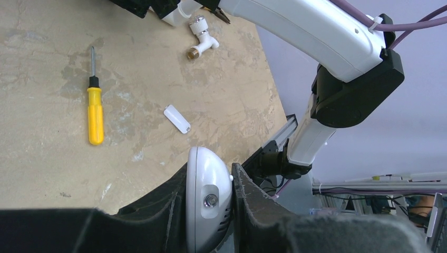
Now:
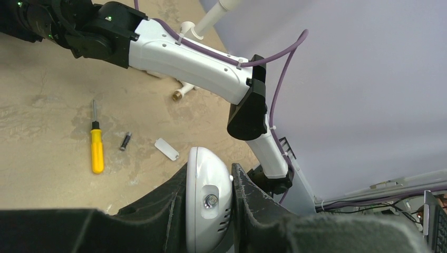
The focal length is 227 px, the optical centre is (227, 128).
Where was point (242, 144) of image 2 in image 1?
[255, 118]
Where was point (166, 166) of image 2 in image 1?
[175, 140]
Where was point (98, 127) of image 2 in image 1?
[98, 84]
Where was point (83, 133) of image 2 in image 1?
[76, 91]
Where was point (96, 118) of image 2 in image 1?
[95, 72]
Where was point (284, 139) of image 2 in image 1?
[293, 116]
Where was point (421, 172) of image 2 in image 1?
[430, 171]
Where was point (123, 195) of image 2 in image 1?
[125, 172]
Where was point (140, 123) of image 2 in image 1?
[148, 84]
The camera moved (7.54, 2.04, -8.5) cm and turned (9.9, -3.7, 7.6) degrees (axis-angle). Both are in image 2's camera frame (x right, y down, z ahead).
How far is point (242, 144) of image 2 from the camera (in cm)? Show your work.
Same point in image 1: (255, 118)
Lens distortion: small
Corrected for the turn = (255, 118) rotated by (-9.9, 3.7, -7.6) degrees = (271, 153)
Disparity in x = 271 - 242 = 29 px
Pixels from centre = 271 - 227 = 44 px
Depth = (focal length * move right - pixels from centre * move ahead) / disparity = (227 * 7.54 - 44 * (-8.5)) / 29 = (1711.58 - (-374)) / 29 = 2085.58 / 29 = 71.9 cm
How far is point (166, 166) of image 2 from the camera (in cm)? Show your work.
Same point in image 1: (175, 140)
Lens distortion: small
Corrected for the turn = (175, 140) rotated by (-9.9, 3.7, -7.6) degrees = (194, 186)
Disparity in x = 194 - 166 = 28 px
Pixels from centre = 194 - 227 = -33 px
Depth = (focal length * move right - pixels from centre * move ahead) / disparity = (227 * 7.54 - (-33) * (-8.5)) / 28 = (1711.58 - 280.5) / 28 = 1431.08 / 28 = 51.1 cm
